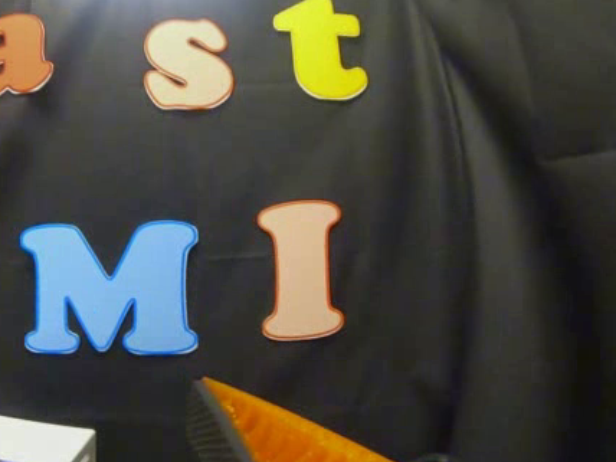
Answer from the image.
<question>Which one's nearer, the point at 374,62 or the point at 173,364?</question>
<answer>point at 173,364</answer>
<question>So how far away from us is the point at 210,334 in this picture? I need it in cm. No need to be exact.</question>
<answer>81</answer>
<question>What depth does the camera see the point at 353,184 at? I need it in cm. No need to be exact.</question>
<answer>92</answer>
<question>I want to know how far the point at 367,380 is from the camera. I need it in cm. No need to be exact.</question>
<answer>86</answer>
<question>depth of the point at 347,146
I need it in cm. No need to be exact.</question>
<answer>93</answer>
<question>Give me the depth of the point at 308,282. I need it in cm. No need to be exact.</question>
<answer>86</answer>
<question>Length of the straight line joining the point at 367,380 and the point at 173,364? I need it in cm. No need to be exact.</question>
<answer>38</answer>
